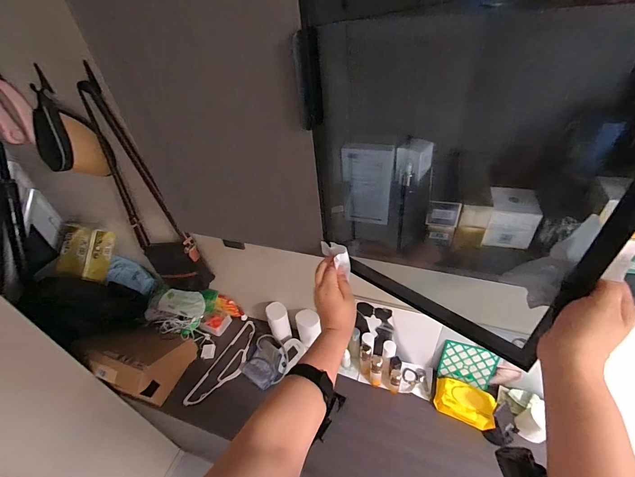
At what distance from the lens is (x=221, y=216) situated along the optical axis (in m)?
1.224

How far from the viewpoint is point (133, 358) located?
1243 mm

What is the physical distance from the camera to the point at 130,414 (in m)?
1.203

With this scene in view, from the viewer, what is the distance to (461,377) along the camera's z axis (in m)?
1.160

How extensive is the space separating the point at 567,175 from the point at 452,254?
246 millimetres

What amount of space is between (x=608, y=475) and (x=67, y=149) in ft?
4.387

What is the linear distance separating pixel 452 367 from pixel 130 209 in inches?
52.72

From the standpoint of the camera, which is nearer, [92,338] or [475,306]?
[475,306]

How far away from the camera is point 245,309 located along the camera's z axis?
1.504 metres

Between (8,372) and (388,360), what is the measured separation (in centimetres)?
124.8

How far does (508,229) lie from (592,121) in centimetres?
23.4

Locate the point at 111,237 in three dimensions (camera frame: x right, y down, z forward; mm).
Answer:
(-903, -3, 1360)

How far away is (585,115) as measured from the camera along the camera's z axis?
1.770 feet

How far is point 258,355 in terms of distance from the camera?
4.520 ft

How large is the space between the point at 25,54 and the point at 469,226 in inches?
52.57

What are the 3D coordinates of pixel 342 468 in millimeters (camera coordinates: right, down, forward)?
(118, 1109, 1498)

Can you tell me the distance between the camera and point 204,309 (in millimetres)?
1433

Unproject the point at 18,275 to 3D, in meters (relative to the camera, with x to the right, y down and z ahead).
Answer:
(-1.278, 0.157, 1.327)

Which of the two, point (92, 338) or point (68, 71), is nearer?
point (68, 71)

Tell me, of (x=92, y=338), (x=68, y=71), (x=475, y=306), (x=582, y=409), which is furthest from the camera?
(x=92, y=338)

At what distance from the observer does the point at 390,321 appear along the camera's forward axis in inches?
44.51

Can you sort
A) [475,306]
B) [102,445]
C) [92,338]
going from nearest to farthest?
[475,306], [102,445], [92,338]

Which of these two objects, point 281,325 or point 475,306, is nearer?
point 475,306
